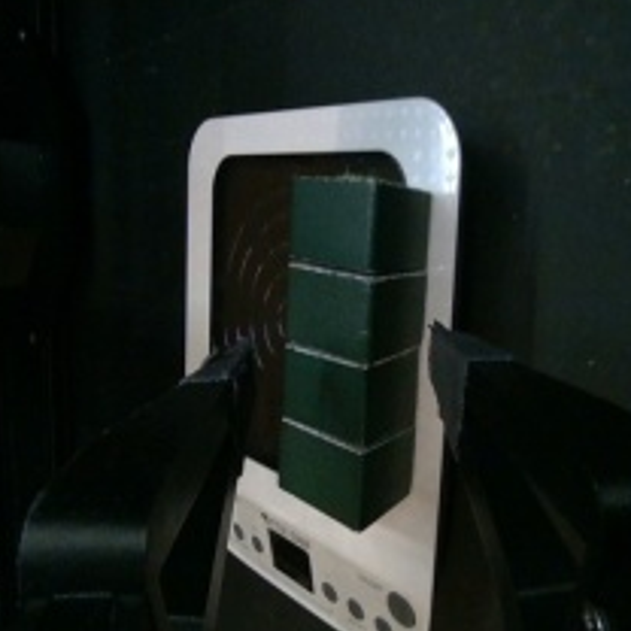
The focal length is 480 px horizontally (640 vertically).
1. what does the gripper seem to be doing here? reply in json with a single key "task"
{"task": "picking up or placing a dark green block on a white device with buttons"}
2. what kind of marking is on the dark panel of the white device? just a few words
curved concentric lines
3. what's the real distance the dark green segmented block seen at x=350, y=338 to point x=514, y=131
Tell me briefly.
0.091 m or so.
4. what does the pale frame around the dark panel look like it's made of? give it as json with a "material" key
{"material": "plastic"}
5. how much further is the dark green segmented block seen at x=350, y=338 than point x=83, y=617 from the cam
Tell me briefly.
0.087 m more distance.
